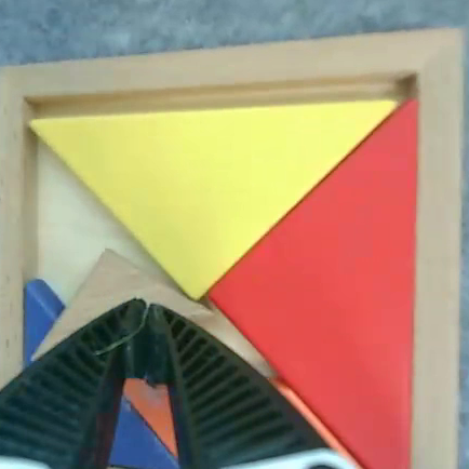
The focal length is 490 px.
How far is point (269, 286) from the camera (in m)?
0.121
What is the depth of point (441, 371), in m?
0.113
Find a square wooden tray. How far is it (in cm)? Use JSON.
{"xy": [228, 63], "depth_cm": 12.4}
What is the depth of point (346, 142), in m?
0.117
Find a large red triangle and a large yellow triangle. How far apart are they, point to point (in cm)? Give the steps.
Large red triangle: at (338, 286), depth ≈ 11.7 cm
Large yellow triangle: at (214, 175), depth ≈ 12.5 cm
Difference in the image plane ≈ 4.0 cm
Depth difference = 12.5 − 11.7 = 0.8 cm
Straight-line distance = √(difference in the image plane² + depth difference²) = √(4.0² + 0.8²) = 4.1 cm
